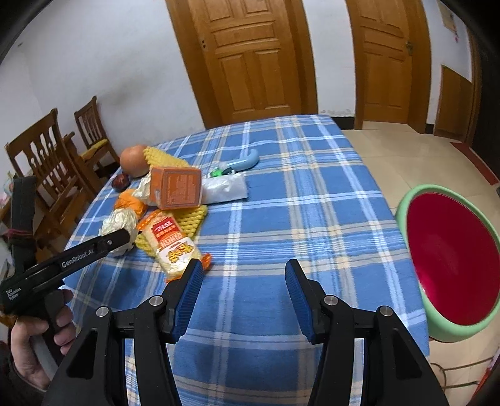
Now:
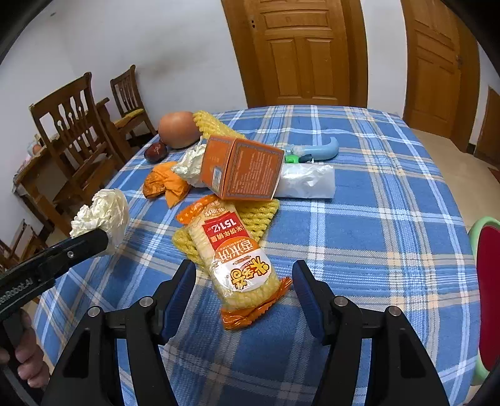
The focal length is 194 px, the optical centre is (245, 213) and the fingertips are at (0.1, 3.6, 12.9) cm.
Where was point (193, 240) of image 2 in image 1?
[147, 240]
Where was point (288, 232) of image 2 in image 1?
[214, 227]
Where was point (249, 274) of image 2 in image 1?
[180, 252]
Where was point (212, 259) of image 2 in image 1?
[157, 247]
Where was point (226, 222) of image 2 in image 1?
[165, 224]
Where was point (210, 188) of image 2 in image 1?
[156, 204]
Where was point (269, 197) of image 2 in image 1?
[196, 204]
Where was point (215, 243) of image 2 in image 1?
[159, 238]
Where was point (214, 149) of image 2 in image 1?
[154, 177]
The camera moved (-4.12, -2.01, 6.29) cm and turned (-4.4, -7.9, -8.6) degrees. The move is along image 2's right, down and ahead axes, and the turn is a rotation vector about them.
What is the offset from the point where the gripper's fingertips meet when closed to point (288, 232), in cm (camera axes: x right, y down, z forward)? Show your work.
Same point in image 1: (214, 227)
Lens distortion: small
Corrected for the turn = (214, 227) rotated by (4.4, 7.9, 8.6) degrees = (240, 209)
Disparity in x = 240 - 288 = -48 px
Pixels from centre = 240 - 245 = -5 px
Depth = (focal length * move right - pixels from centre * move ahead) / disparity = (194 * (-4.12) - (-5) * 6.29) / (-48) = (-799.28 - (-31.45)) / (-48) = -767.83 / (-48) = 16.0 cm
Right of the camera = (x - centre x) * depth / focal length = (288 - 245) * 16.0 / 194 = 3.5 cm
Down from the camera = (y - centre y) * depth / focal length = (232 - 213) * 16.0 / 194 = 1.6 cm
Offset = (right, down, depth) - fingertips = (3.5, 1.6, 16.0) - (0.1, 3.6, 12.9) = (3.4, -2.0, 3.1) cm
Would the fingertips close on that exact spot? no
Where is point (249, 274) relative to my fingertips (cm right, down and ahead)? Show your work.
Same point in image 1: (180, 252)
Lens distortion: small
Corrected for the turn = (180, 252) rotated by (4.4, 7.9, 8.6) degrees = (205, 228)
Disparity in y = 228 - 274 = -46 px
Pixels from centre = 228 - 213 = 15 px
Depth = (focal length * move down - pixels from centre * move ahead) / disparity = (194 * (-2.01) - 15 * 6.29) / (-46) = (-389.94 - 94.35) / (-46) = -484.29 / (-46) = 10.5 cm
Right of the camera = (x - centre x) * depth / focal length = (249 - 245) * 10.5 / 194 = 0.2 cm
Down from the camera = (y - centre y) * depth / focal length = (274 - 213) * 10.5 / 194 = 3.3 cm
Offset = (right, down, depth) - fingertips = (0.2, 3.3, 10.5) - (0.1, 3.6, 12.9) = (0.1, -0.3, -2.4) cm
Would the fingertips close on that exact spot? yes
